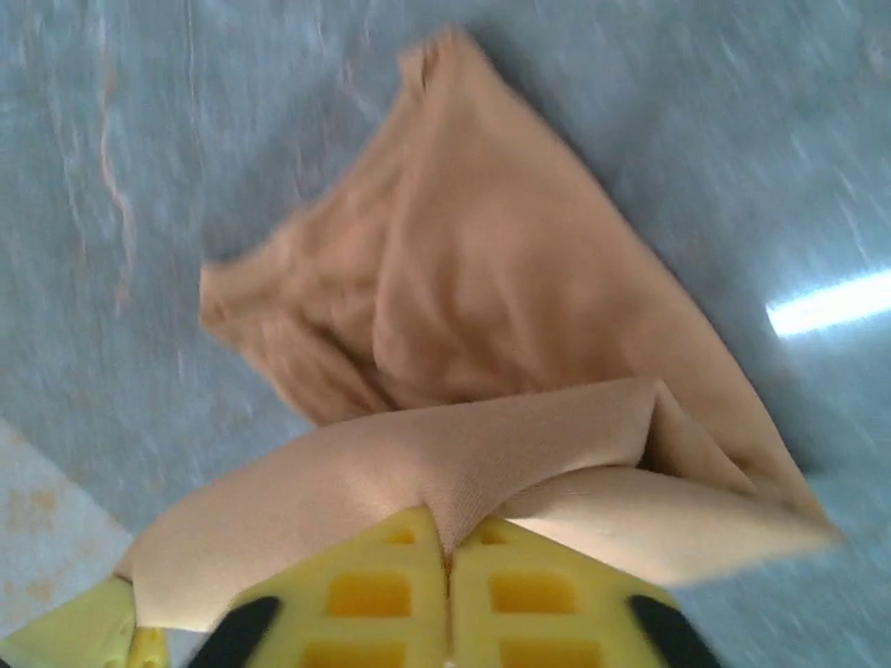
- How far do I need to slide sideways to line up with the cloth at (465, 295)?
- 0.5 centimeters to the right.
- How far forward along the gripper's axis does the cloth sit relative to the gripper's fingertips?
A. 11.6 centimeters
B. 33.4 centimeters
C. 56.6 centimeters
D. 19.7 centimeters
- A
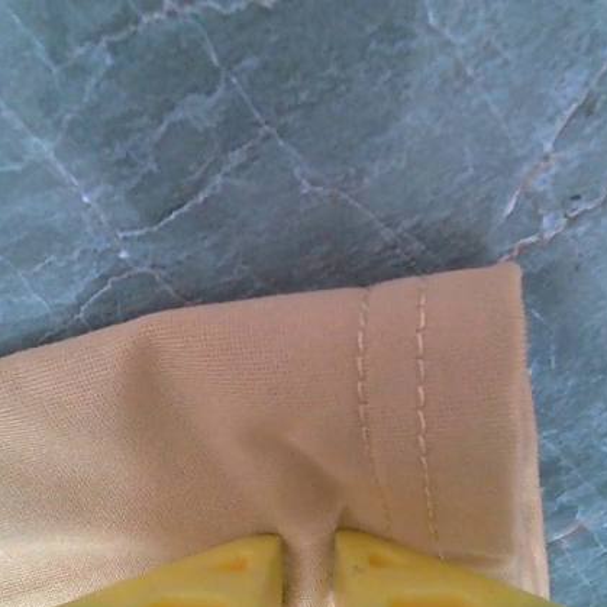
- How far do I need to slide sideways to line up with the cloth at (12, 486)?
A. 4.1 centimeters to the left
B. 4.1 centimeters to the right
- A
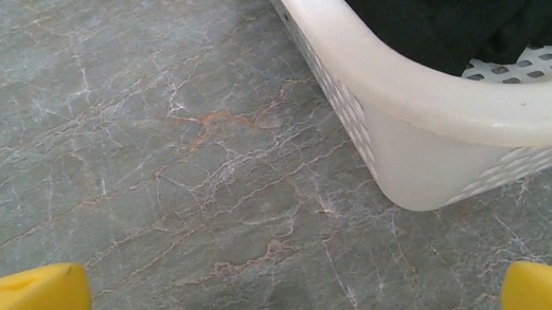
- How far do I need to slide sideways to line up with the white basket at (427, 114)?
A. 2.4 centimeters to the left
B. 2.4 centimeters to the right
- B
